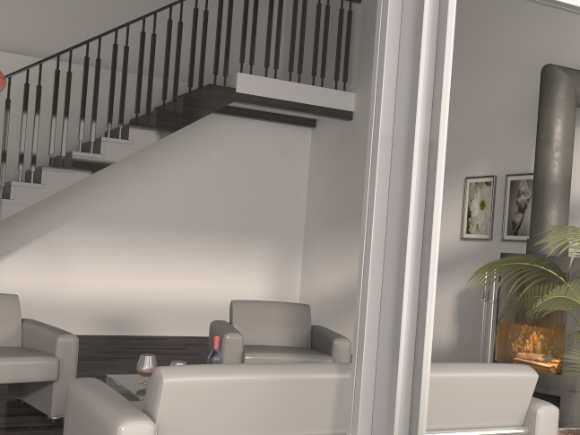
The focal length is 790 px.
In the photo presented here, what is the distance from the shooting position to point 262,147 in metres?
9.89

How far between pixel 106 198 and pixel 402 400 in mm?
6831

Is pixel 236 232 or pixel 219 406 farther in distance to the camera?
pixel 236 232

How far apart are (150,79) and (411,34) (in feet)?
19.2

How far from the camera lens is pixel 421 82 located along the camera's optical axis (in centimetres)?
265

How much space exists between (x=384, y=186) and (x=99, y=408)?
52.6 inches

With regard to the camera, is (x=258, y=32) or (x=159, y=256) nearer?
(x=159, y=256)

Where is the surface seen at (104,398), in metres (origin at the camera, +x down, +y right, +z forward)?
(0.69, -0.71, 3.02)

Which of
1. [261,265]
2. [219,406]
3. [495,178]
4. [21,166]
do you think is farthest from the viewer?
[261,265]

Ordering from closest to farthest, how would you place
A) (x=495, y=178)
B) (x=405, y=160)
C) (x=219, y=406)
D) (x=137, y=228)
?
1. (x=405, y=160)
2. (x=219, y=406)
3. (x=495, y=178)
4. (x=137, y=228)

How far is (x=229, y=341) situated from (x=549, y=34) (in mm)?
3681

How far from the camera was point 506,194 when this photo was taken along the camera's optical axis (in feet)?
22.7

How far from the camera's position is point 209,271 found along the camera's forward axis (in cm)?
957

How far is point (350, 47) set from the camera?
9.52 metres

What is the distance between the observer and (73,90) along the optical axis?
8.82 meters

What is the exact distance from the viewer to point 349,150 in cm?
934

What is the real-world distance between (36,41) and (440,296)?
5.70 meters

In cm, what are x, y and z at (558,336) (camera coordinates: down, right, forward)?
(88, 198, 585)

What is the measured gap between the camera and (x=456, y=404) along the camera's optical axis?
3.44 metres

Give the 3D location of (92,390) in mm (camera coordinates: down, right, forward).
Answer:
(694, -791, 3168)

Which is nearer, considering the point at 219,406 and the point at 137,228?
the point at 219,406

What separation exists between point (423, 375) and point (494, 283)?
13.0 feet

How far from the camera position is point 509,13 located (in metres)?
7.10
